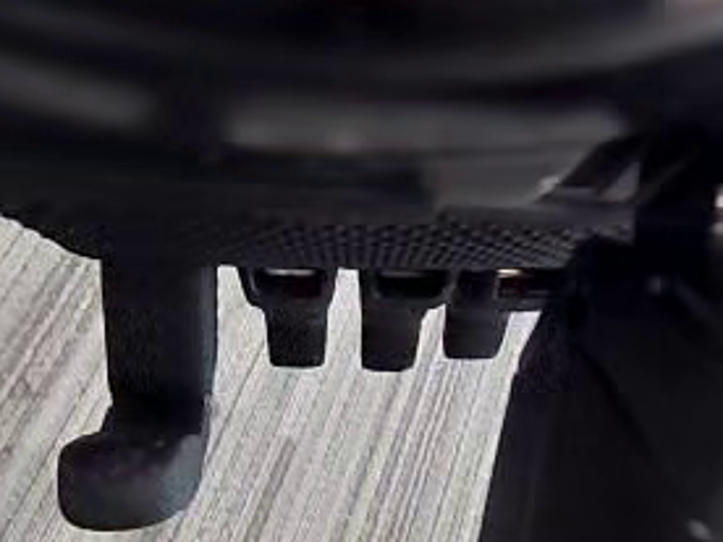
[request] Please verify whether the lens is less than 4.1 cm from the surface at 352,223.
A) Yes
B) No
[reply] B
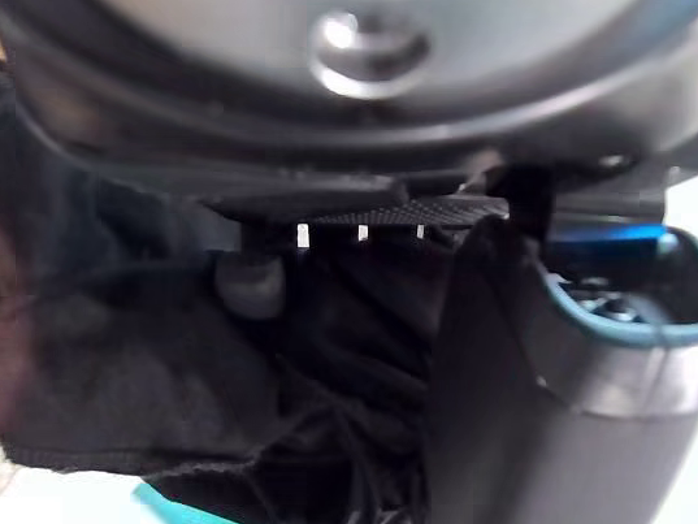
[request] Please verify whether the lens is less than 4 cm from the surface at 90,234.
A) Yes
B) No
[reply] B
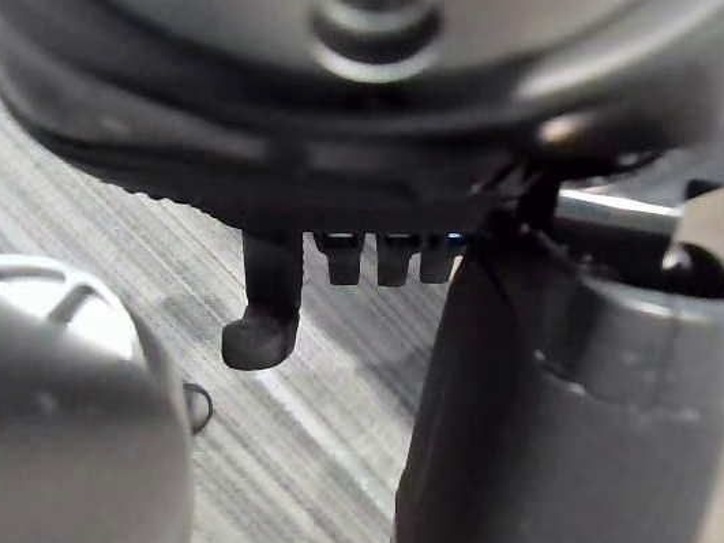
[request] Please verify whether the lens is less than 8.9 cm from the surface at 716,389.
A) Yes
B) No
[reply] A
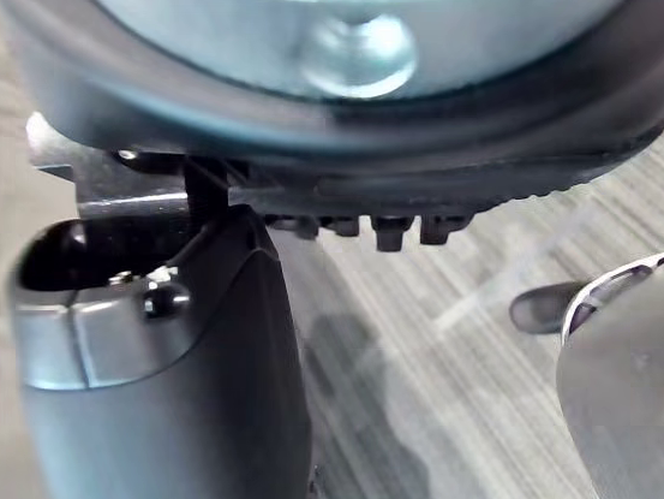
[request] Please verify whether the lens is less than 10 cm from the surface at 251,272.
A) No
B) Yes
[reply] B
